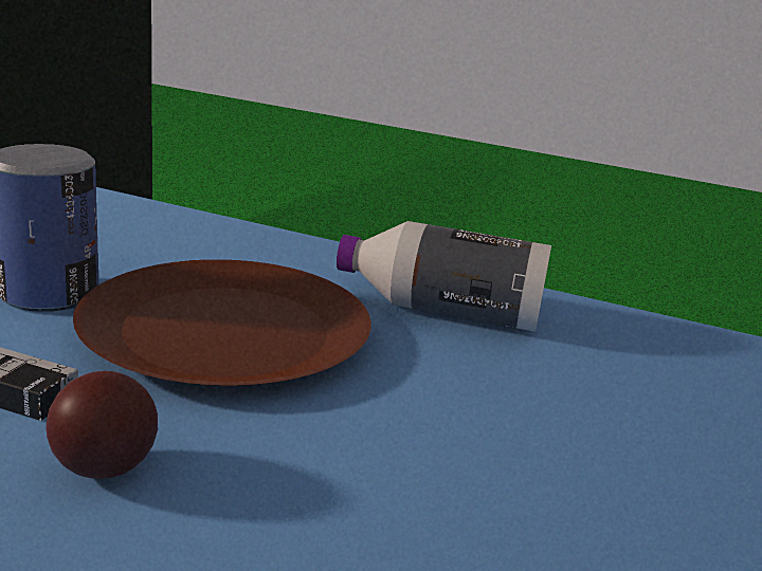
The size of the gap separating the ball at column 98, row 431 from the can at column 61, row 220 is 0.18m.
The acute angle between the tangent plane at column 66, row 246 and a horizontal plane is 90°.
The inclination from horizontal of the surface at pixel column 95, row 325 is 23°.
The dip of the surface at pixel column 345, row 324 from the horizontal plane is 23°.
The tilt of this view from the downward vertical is 67°.
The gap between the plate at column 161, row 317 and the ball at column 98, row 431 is 0.05m.
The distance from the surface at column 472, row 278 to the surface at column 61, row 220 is 0.30m.
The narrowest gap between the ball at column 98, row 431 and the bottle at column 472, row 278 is 0.25m.
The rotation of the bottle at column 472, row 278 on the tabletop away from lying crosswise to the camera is 14°.
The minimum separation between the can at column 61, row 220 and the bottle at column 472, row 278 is 0.19m.
